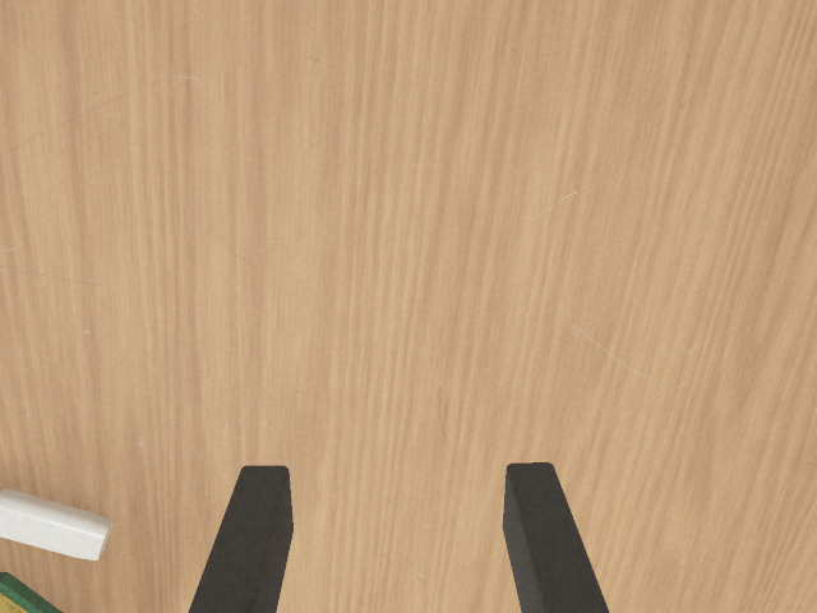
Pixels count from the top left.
**How far does the plug sit from the gripper fingertips? No need to be exact.**
About 14 cm.

**need to line up on point (670,590), how much each way
No need to be exact.**
Right by 9 cm and down by 10 cm.

**Is the target, point (490,549), left or right of where the fingers are?**
Right.

